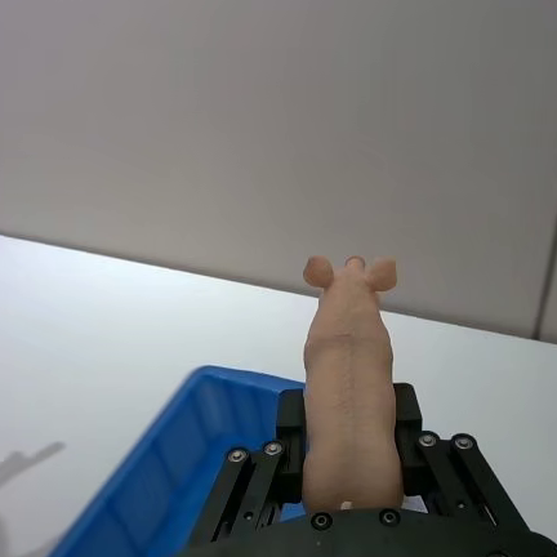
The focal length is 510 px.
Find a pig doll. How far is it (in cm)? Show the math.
Pixel: (347, 368)
Edge pixels: (306, 384), (392, 384)
Span in pixels = 392 - 306 = 86 px
Real span: about 2.7 cm
Distance from the camera = focal length * real span / span in pixels = 510 * 2.7 / 86 = 16.0 cm
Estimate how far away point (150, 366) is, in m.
0.501
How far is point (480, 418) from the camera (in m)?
0.421
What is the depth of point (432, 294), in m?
0.519
